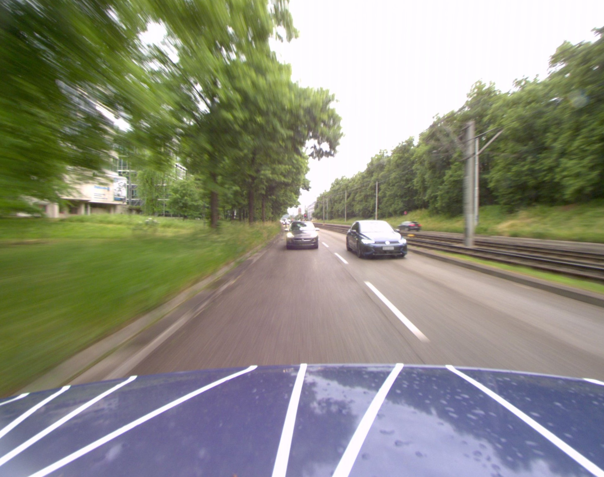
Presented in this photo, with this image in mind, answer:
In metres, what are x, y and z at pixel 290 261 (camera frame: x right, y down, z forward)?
(-0.46, 0.89, 11.16)

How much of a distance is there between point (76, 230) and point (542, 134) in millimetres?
44634

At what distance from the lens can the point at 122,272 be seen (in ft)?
18.7

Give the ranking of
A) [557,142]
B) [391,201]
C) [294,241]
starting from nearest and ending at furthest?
[294,241] < [557,142] < [391,201]

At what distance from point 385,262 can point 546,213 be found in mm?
25822

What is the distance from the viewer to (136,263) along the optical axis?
687 centimetres

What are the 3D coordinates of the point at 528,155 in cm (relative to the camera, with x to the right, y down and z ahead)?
(2304, -848, 2828)

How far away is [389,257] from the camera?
1188cm

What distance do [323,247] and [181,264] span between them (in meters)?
11.1

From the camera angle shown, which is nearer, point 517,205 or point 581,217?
point 581,217

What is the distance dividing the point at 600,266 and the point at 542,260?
158 centimetres

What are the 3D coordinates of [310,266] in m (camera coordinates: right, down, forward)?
(0.30, 0.98, 10.10)

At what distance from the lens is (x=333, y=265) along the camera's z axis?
33.0 ft

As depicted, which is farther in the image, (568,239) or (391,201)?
(391,201)

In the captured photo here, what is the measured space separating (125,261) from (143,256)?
0.68m

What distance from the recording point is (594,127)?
883 inches

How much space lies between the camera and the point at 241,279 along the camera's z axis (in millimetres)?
8347

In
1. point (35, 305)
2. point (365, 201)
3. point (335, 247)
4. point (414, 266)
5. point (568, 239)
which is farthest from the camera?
point (365, 201)

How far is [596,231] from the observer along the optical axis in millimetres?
19488

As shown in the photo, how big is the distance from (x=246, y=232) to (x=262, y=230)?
6.02m

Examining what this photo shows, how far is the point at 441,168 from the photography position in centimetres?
4373

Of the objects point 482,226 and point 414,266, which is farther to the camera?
point 482,226

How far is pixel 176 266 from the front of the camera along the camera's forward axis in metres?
6.37
